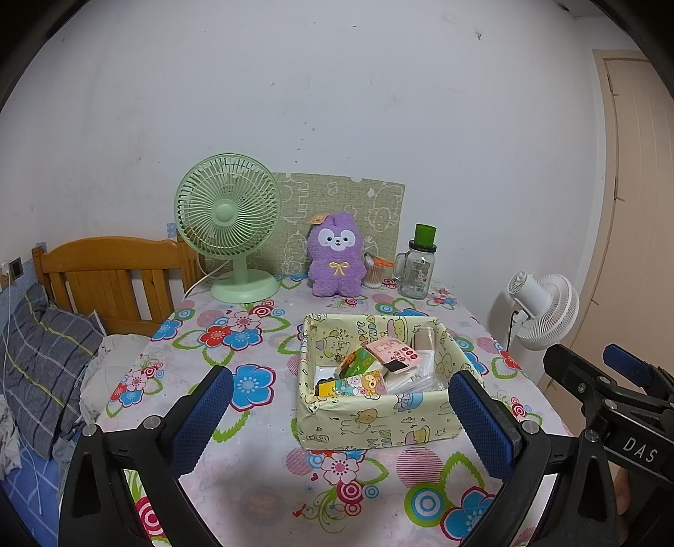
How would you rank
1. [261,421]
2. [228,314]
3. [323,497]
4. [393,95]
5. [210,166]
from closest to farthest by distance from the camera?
[323,497] < [261,421] < [210,166] < [228,314] < [393,95]

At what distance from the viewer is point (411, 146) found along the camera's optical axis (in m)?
0.609

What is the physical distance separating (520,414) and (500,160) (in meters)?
0.743

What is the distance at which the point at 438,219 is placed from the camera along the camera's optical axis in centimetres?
70.7

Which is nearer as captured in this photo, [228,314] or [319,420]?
[319,420]

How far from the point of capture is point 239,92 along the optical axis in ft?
1.606

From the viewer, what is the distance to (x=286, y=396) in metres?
0.330

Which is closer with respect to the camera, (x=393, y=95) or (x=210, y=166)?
(x=210, y=166)

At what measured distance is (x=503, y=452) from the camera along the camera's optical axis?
5.5 cm

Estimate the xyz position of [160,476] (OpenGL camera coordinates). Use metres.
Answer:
(-0.046, -0.046, -0.041)

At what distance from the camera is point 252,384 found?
341 mm

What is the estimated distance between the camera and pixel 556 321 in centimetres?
59.0

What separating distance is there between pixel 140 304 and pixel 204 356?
0.560 metres

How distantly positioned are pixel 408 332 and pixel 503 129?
76.6cm

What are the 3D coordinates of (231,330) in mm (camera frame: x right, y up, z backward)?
(-204, -67, -455)

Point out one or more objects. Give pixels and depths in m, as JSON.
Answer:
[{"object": "yellow cartoon-print fabric box", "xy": [375, 416], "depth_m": 0.220}, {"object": "purple plush bunny", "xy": [335, 260], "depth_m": 0.598}, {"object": "white floor fan", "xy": [541, 312], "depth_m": 0.660}, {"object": "floral table", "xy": [236, 337], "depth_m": 0.437}, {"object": "green desk fan", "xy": [229, 227], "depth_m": 0.438}]

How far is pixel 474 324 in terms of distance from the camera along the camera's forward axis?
54.6 centimetres

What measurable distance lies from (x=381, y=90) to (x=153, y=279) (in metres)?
0.853
